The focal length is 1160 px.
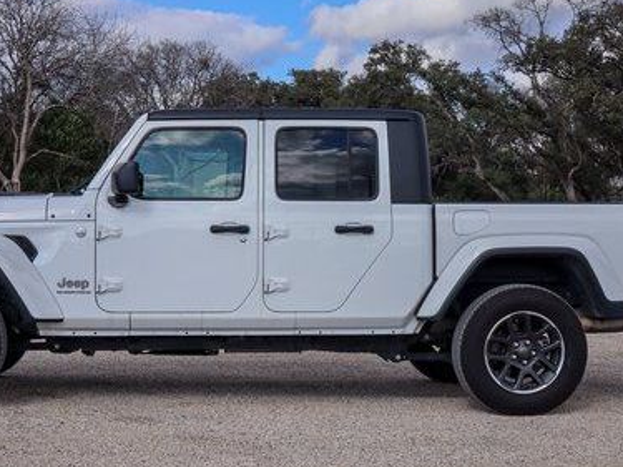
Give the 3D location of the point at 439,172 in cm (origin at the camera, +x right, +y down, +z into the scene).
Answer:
(403, -193, 3663)

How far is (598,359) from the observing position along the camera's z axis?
10765 mm

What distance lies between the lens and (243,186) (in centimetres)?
779

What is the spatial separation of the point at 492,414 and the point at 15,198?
3516 millimetres

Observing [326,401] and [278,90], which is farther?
[278,90]

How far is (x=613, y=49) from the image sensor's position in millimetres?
38637

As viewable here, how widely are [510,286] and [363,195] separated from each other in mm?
1163

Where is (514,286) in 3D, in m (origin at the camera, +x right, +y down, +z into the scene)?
(1.35, 0.35, 7.72)

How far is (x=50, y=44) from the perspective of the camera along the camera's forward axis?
40112 millimetres

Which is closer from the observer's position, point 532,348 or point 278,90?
point 532,348

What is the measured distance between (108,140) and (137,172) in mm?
33668

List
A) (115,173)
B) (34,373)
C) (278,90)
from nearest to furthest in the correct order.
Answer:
(115,173) < (34,373) < (278,90)

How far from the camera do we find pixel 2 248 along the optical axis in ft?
24.9

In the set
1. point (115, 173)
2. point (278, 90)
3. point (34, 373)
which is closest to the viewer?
point (115, 173)

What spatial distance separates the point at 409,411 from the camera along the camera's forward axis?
776 centimetres

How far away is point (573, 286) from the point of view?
799cm

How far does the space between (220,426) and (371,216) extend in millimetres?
1759

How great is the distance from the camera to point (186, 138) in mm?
7858

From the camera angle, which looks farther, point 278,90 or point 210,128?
point 278,90

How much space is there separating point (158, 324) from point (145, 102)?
127 feet

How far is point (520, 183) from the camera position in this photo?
37.5m

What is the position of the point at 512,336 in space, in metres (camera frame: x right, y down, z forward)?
(1.34, 0.69, 7.73)

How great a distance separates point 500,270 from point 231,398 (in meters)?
2.08
